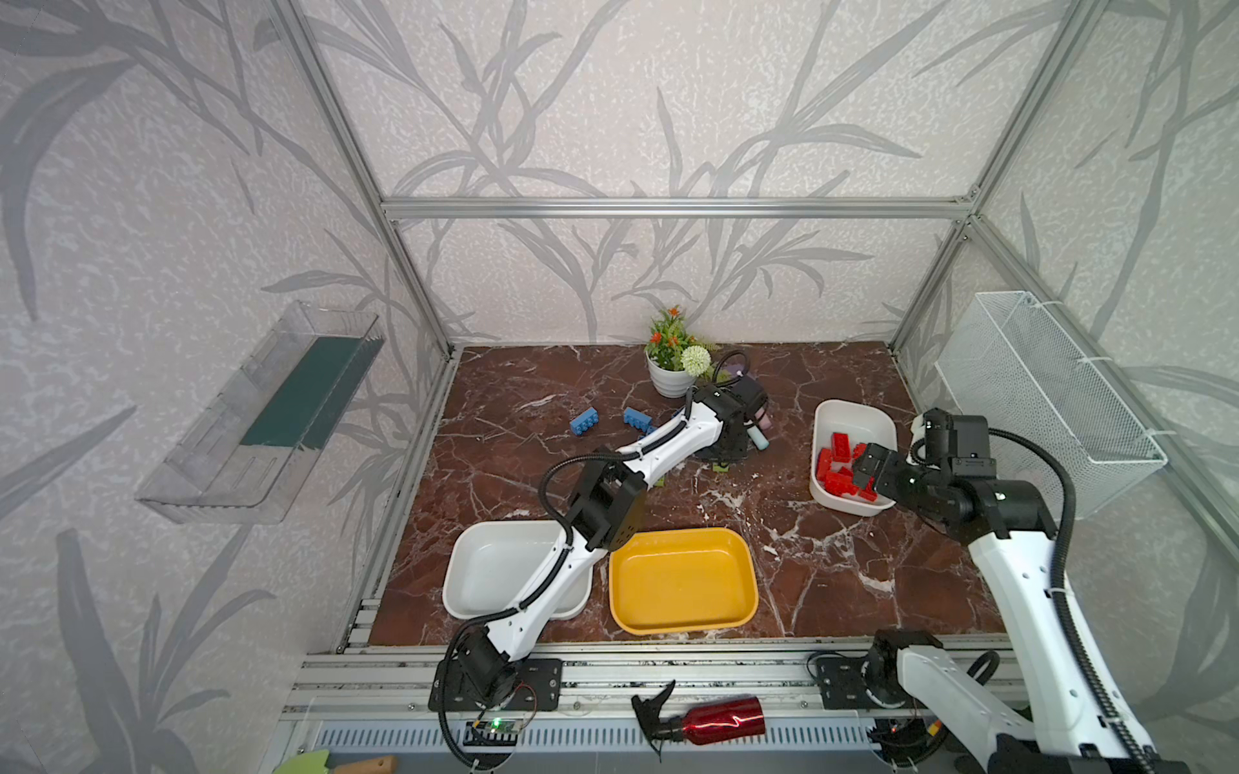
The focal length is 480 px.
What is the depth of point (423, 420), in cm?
114.2
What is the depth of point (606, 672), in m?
0.774
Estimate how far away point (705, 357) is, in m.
0.994
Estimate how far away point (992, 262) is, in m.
0.897
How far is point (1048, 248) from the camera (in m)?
0.813
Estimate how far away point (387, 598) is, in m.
0.849
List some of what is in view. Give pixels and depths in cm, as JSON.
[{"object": "red lego in tray", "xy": [840, 450], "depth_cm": 100.4}, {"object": "red lego cluster brick", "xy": [825, 455], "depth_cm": 103.5}, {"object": "potted flower plant", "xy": [673, 354], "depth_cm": 102.0}, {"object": "aluminium base rail", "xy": [601, 683], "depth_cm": 76.4}, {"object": "yellow tray", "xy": [677, 579], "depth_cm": 84.6}]
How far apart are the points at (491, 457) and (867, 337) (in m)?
0.979
